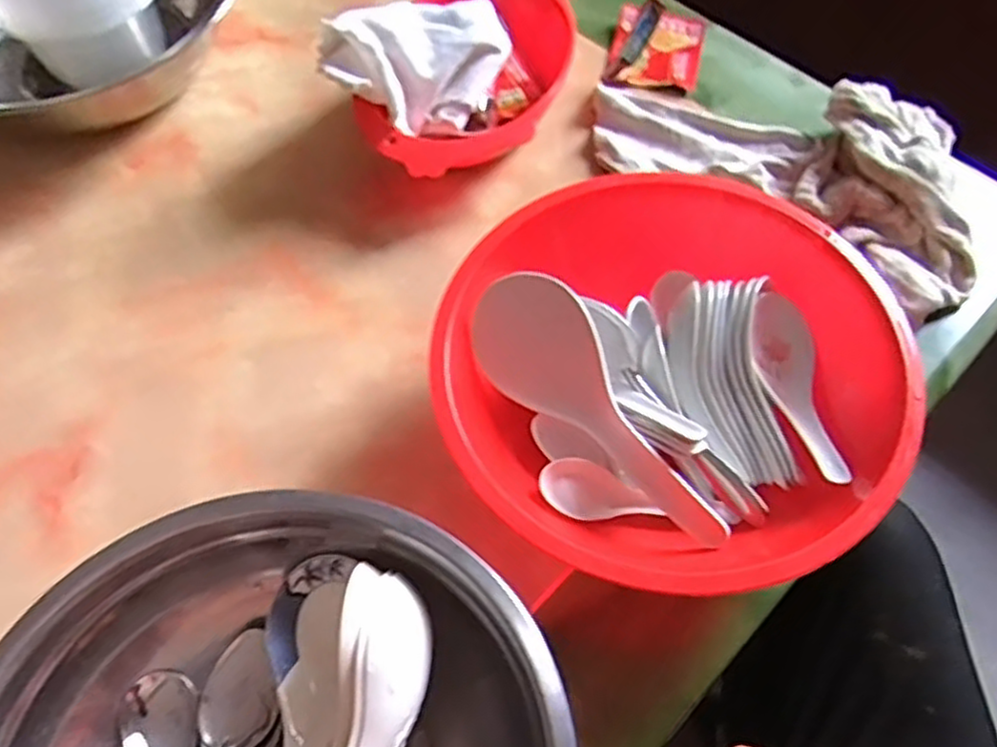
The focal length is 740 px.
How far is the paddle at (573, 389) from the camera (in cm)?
39.8
